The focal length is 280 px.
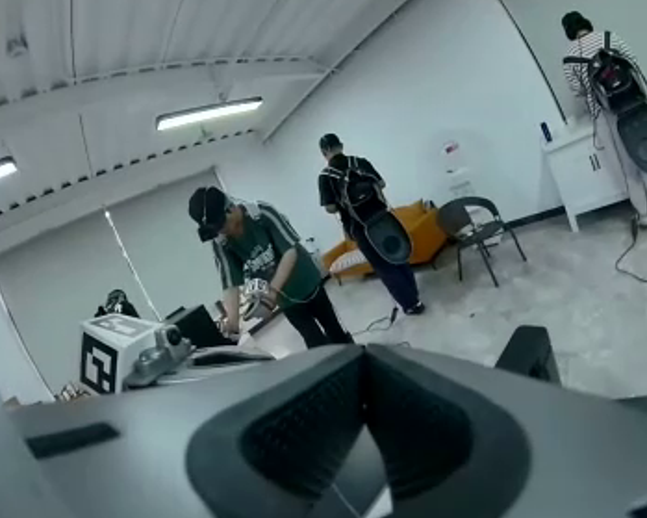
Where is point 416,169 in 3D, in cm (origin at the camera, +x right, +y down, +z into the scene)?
(101.2, -96.9, 286.1)

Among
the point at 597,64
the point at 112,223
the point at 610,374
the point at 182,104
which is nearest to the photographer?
the point at 610,374

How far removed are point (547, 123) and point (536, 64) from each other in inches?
21.24

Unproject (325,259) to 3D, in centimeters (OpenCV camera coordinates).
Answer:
(2.5, 0.3, 417.4)

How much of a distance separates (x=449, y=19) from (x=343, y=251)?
3.220 m

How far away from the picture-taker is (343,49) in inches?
101.14

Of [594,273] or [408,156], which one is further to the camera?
[408,156]

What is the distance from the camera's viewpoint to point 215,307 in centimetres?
406.3

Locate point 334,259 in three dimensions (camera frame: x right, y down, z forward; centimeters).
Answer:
(16.0, 0.3, 415.0)

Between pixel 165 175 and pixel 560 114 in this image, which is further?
pixel 165 175

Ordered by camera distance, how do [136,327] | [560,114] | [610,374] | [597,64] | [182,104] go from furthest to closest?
[182,104] > [560,114] > [597,64] > [610,374] > [136,327]

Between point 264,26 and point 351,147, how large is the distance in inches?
68.64

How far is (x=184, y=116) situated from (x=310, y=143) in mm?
1910

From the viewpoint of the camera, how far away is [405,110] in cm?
260.6

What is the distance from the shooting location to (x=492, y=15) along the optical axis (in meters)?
1.607

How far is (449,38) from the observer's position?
1.948 meters

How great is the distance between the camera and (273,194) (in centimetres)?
449.0

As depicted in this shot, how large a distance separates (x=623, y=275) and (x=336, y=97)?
332.7cm

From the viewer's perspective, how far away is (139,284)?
3548mm

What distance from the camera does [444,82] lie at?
220.1 centimetres

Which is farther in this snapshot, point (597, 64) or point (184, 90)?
point (184, 90)

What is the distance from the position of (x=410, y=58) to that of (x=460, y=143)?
3.382ft

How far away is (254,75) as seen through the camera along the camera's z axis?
7.847 feet
